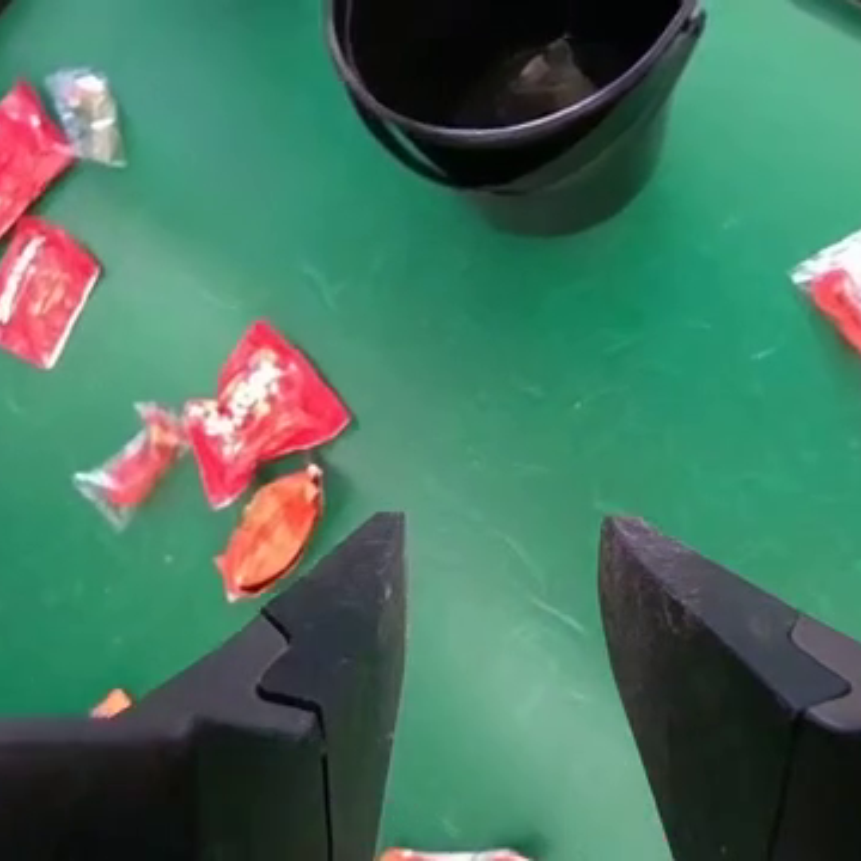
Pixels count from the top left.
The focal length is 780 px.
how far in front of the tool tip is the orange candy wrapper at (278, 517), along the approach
23.9cm

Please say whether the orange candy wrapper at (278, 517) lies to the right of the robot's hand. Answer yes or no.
No

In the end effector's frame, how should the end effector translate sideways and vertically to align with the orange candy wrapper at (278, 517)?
Left 9.3cm, down 11.6cm

